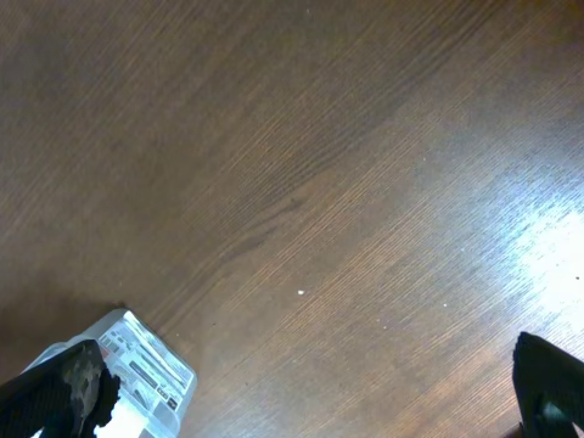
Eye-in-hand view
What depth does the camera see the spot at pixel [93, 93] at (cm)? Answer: about 34.4 centimetres
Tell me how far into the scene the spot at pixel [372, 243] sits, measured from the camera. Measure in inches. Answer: about 14.0 inches
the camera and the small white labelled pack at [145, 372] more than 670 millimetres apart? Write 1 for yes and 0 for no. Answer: 0
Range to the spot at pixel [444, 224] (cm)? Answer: about 34.6 centimetres
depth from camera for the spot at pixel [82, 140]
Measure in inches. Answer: about 13.9 inches
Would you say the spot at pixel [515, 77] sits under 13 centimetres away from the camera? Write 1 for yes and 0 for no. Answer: 0
